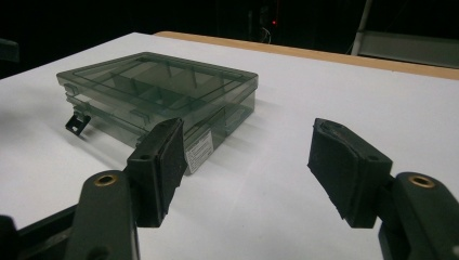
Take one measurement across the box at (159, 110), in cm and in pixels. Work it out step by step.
Real span ≈ 20.3 cm
Edge pixels: (66, 92), (237, 126)
Span in pixels = sqrt((237 - 66)^2 + (126 - 92)^2) = 174 px
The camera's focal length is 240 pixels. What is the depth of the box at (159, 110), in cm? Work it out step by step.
Distance = focal length * real span / span in pixels = 240 * 20.3 / 174 = 28.0 cm
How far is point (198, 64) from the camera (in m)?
0.314
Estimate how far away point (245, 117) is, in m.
0.277
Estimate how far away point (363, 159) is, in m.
0.072
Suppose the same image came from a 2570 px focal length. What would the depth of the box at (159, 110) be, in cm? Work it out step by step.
Distance = focal length * real span / span in pixels = 2570 * 20.3 / 174 = 299.8 cm
